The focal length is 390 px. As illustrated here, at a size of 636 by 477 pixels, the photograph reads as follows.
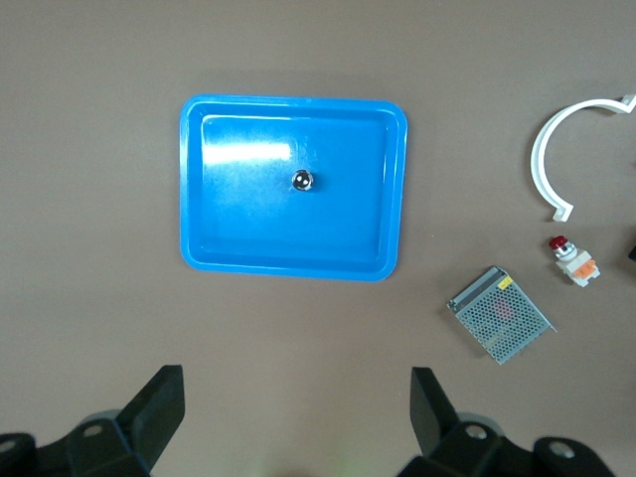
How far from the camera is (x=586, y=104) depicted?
1.779ft

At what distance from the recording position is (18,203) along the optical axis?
0.628m

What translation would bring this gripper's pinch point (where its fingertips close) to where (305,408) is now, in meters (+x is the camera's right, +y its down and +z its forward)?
(-0.017, 0.225, 0.499)

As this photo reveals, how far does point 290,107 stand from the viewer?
55.7cm

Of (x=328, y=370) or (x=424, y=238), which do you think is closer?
(x=424, y=238)

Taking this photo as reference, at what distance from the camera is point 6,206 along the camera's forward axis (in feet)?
2.065

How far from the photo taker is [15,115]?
23.81 inches

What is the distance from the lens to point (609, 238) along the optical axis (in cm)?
59.3

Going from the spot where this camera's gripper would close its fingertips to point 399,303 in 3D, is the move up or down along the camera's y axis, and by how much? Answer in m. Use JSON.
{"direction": "down", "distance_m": 0.036}

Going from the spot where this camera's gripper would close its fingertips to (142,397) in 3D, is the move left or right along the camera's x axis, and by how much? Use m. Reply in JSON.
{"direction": "left", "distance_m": 0.047}

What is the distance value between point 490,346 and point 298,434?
358 millimetres

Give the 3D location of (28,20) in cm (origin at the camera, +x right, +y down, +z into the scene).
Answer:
(-44.3, -33.7, 58.1)

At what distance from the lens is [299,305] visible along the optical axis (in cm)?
63.4

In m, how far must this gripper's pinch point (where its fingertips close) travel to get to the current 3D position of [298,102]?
0.471

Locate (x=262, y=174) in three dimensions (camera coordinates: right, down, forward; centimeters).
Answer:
(-9.1, -10.7, 60.0)

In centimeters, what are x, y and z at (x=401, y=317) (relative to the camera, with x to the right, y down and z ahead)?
(13.2, 12.2, 62.9)

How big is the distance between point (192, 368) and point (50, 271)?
289 mm

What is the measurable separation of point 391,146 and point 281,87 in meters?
0.187

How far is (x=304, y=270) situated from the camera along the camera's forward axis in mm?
591

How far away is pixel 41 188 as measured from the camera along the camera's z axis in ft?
2.040

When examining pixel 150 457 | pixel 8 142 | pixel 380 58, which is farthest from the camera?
pixel 8 142

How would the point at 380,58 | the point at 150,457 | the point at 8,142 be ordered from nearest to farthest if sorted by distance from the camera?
the point at 150,457 → the point at 380,58 → the point at 8,142

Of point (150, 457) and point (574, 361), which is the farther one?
point (574, 361)

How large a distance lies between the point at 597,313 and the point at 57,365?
0.916 metres

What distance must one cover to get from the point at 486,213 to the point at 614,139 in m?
0.212

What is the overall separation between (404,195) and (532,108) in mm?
225

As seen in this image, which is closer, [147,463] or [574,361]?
[147,463]
